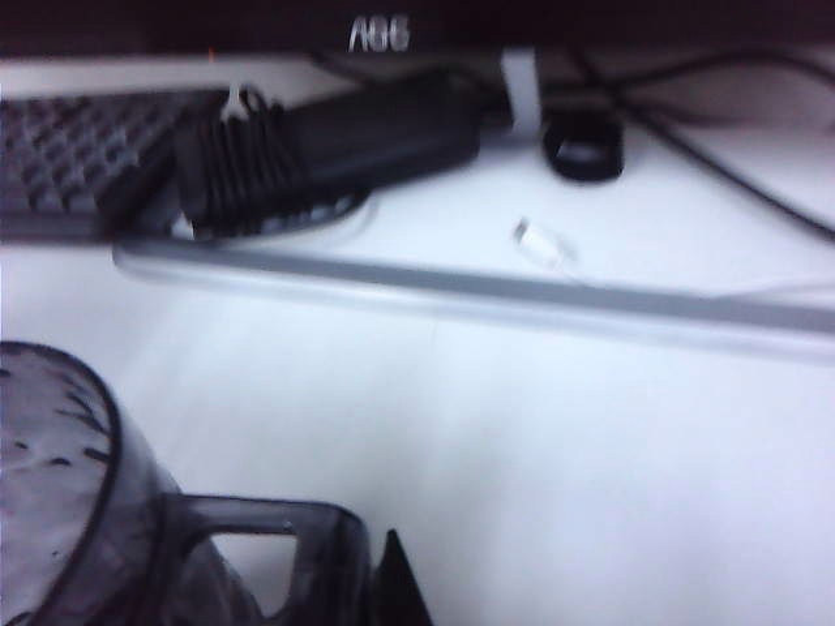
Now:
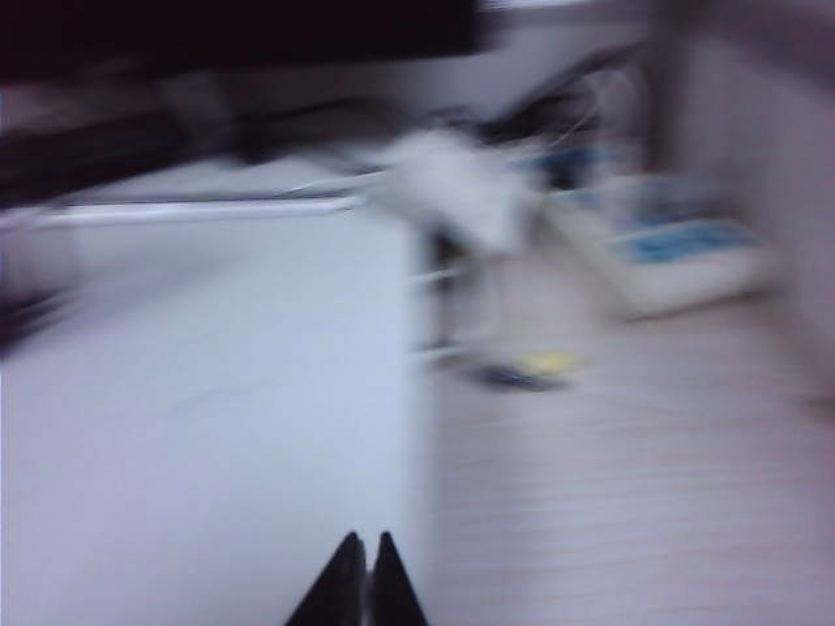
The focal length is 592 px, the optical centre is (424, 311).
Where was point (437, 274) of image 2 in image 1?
out of view
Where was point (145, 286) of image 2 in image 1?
[498, 563]
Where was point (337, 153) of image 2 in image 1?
[753, 160]
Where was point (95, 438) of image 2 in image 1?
out of view
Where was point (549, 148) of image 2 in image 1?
out of view
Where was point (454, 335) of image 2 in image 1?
out of view
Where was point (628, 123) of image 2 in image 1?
out of view
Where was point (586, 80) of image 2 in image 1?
out of view
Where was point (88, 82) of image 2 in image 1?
[363, 52]
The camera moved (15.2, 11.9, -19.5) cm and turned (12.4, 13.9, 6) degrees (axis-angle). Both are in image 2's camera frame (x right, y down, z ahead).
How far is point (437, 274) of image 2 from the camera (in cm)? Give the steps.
Match in image 1: out of view, so can't triangulate
Depth by eye ≈ 40.1 cm
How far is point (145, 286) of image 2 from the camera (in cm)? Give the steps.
Match in image 1: (498, 563)
Lens distortion: small
Without the rotation = (498, 563) rotated by (-12.4, -13.9, -6) degrees = (390, 727)
Disparity in y = 727 − 286 = 441 px
Pixels from centre = 727 − 311 = 416 px
Depth = (focal length × move down − pixels from centre × move ahead) / disparity = (592 × 11.9 − 416 × (-19.5)) / 441 = (7044.8 − (-8112)) / 441 = 15156.8 / 441 = 34.4 cm
